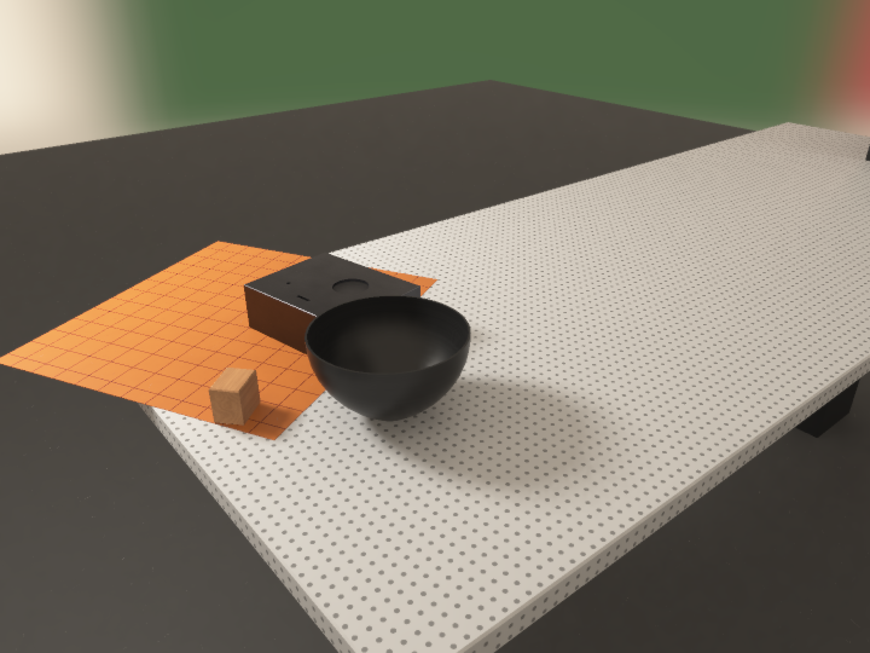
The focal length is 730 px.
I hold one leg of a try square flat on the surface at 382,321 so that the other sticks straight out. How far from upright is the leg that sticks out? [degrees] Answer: 73 degrees
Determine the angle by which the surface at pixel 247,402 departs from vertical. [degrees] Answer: 0 degrees
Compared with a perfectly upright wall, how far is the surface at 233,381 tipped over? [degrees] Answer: 90 degrees
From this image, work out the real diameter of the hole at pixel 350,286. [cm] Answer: 5 cm
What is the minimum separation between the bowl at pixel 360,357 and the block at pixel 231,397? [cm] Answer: 7 cm
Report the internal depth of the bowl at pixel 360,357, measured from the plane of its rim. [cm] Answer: 8 cm
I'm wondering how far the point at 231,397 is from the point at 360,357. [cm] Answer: 15 cm
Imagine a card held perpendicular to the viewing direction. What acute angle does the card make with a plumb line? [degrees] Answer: 28 degrees
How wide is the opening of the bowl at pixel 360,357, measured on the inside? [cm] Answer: 17 cm
